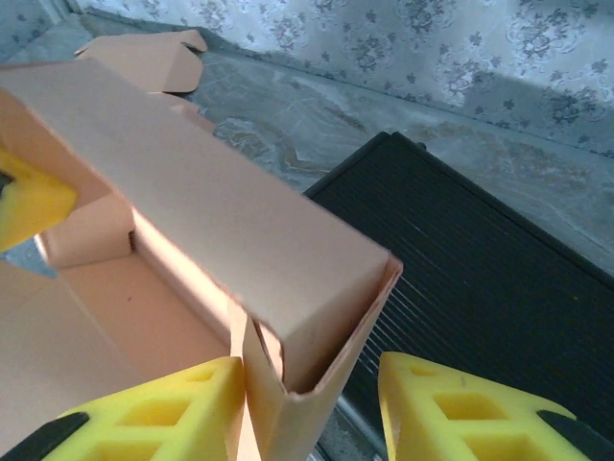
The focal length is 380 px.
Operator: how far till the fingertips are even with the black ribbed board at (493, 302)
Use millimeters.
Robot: Roughly 145mm ahead of the tips.
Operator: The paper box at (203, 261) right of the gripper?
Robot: Nope.
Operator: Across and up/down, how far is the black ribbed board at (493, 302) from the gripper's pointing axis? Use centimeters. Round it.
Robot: In the gripper's frame, pointing the fingers straight at the black ribbed board at (493, 302) calls for a shift of 13cm to the right and 8cm down.
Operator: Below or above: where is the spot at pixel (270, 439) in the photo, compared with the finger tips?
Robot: The spot at pixel (270, 439) appears below the finger tips in the photo.
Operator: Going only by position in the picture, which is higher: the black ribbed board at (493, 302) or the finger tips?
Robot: The black ribbed board at (493, 302) is higher in the picture.
